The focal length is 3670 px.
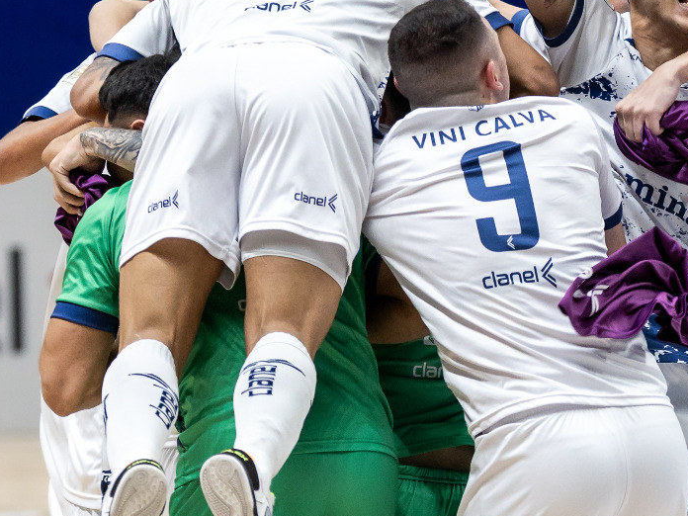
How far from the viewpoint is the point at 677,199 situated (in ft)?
30.1

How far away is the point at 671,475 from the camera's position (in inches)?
309

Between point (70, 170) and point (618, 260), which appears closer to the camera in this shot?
point (618, 260)

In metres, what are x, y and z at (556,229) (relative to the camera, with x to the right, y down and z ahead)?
(0.47, -0.06, 8.08)

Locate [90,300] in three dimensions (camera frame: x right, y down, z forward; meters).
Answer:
(-0.59, 0.10, 8.57)

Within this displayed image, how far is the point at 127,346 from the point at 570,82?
77.4 inches

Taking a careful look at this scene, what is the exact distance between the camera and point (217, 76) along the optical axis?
8.42 m

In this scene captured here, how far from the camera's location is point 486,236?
8011 millimetres

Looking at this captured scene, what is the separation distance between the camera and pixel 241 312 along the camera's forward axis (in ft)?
28.4

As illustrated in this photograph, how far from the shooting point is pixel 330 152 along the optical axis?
26.8 feet

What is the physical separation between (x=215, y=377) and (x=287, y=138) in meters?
0.59

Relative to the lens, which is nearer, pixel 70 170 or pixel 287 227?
pixel 287 227

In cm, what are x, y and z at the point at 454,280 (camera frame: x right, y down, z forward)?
(24, 5, 801)

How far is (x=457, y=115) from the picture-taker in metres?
8.32

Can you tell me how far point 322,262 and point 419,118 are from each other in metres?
0.53

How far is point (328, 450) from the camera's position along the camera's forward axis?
26.1 feet

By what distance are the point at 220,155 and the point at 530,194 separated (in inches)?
28.5

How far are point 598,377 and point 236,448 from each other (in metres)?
0.93

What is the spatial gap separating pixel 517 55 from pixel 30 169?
7.03 ft

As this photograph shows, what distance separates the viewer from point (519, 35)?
372 inches
